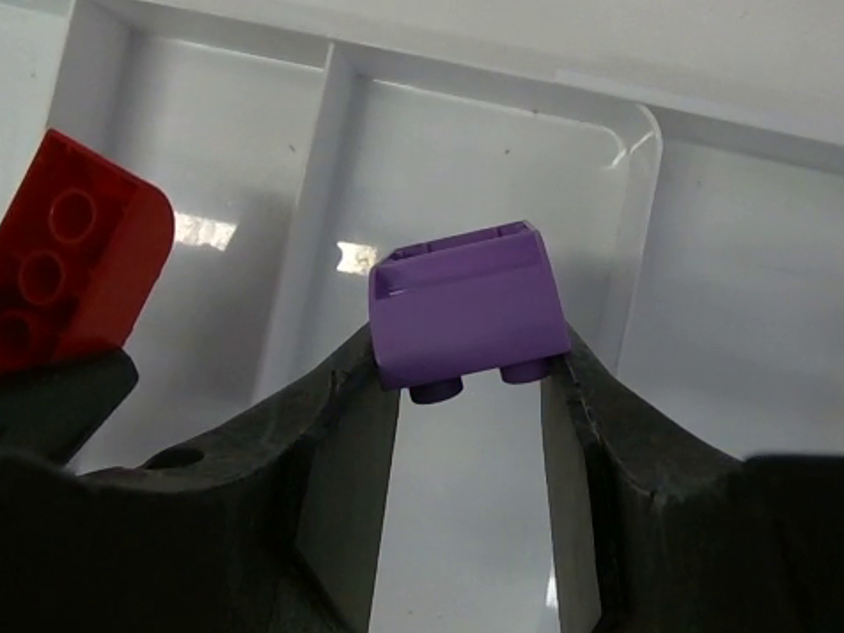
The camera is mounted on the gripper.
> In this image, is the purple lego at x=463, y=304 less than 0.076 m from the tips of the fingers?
yes
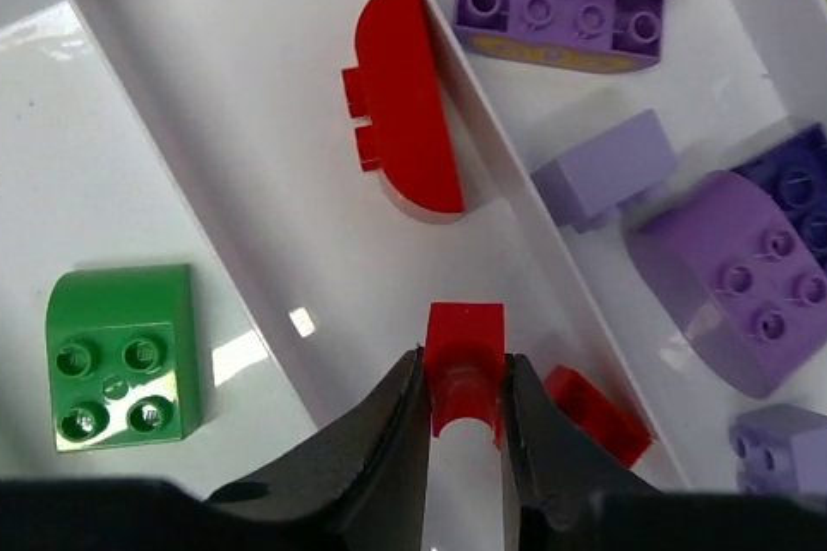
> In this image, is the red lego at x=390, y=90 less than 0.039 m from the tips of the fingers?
no
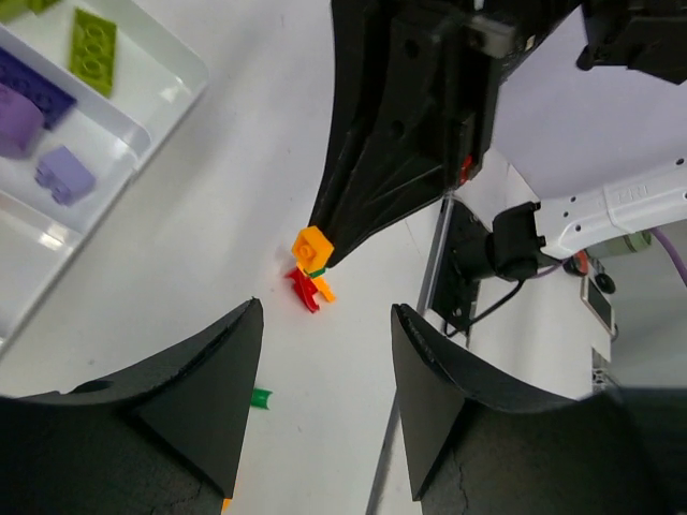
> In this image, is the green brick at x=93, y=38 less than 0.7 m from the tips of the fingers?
yes
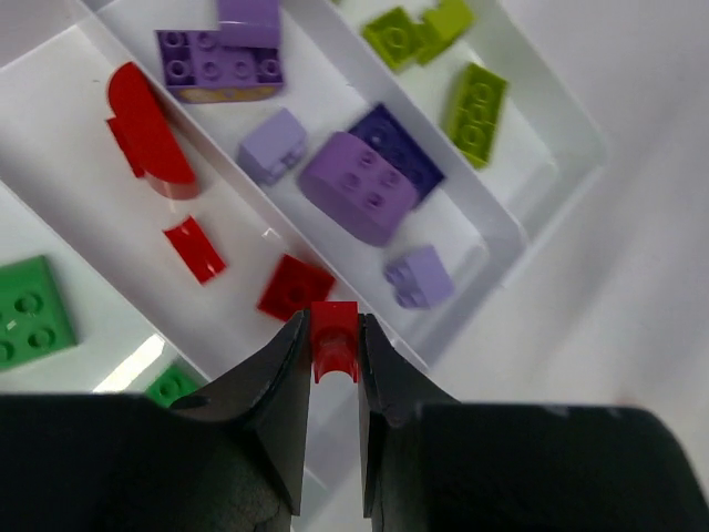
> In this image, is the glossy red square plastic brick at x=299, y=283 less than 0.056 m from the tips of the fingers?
no
